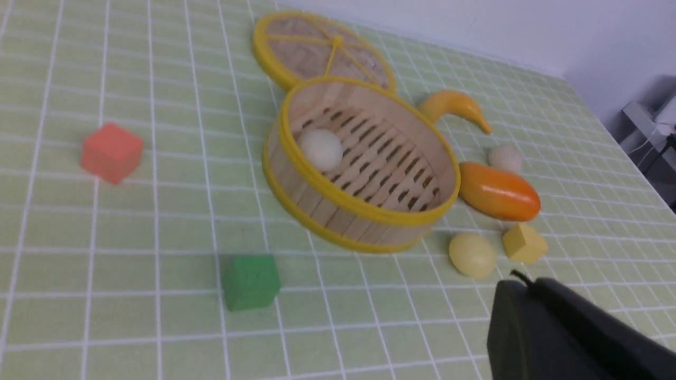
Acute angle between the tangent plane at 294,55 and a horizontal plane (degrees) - 16°
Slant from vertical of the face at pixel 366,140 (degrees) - 87°
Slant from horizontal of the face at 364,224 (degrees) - 87°
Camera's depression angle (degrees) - 40°
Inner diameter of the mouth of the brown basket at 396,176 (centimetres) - 21cm
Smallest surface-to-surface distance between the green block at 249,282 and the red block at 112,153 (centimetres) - 12cm
